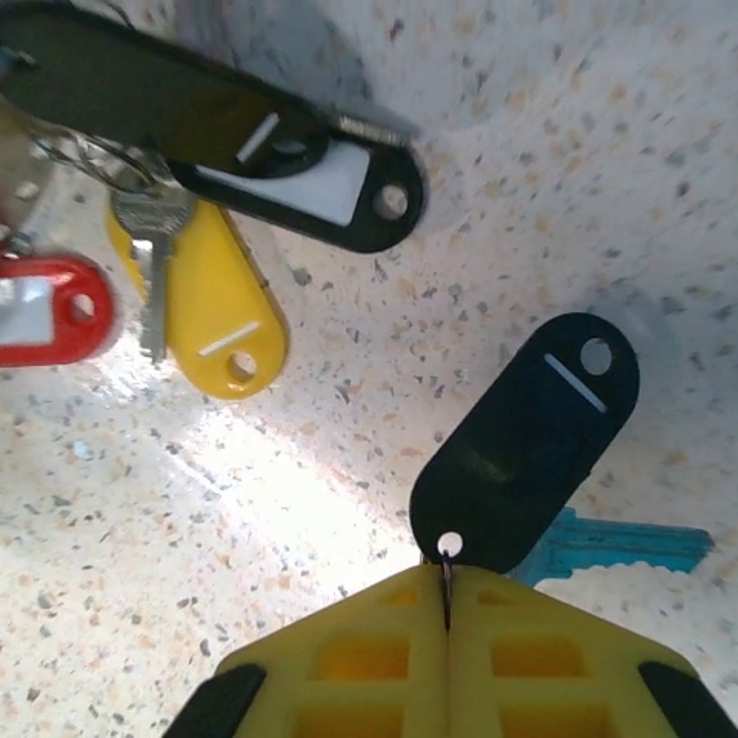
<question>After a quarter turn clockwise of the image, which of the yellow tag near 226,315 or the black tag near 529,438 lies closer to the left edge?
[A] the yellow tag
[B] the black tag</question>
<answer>[B]</answer>
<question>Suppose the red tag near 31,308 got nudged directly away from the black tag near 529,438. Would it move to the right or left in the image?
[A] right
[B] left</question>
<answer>[B]</answer>
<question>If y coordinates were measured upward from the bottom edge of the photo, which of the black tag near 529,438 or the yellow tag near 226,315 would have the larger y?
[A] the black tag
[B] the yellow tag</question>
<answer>[B]</answer>
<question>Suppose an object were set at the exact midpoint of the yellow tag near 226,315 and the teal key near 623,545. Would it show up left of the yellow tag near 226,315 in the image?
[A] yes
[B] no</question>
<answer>[B]</answer>
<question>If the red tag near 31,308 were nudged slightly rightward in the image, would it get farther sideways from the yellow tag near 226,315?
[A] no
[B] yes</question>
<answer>[A]</answer>
